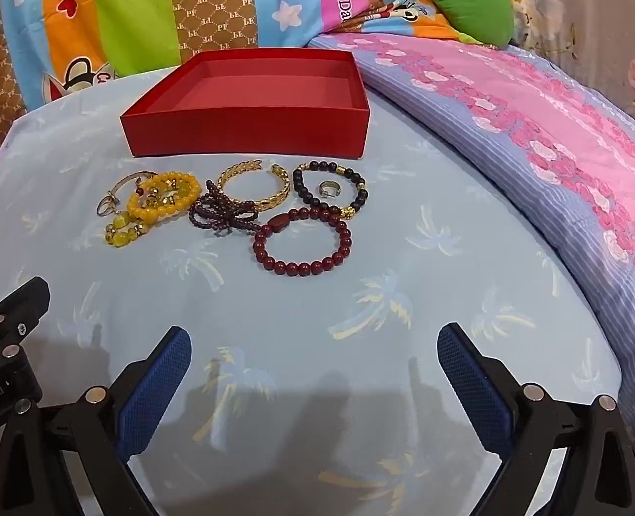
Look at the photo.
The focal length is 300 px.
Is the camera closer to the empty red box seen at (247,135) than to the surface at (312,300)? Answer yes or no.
No.
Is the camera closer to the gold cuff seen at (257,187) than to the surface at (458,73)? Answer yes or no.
Yes.
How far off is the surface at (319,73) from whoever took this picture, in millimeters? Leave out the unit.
409
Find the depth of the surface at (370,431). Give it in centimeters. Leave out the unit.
13.3
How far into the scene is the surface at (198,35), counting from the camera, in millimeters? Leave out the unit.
392
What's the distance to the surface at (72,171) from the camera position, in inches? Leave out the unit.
10.2
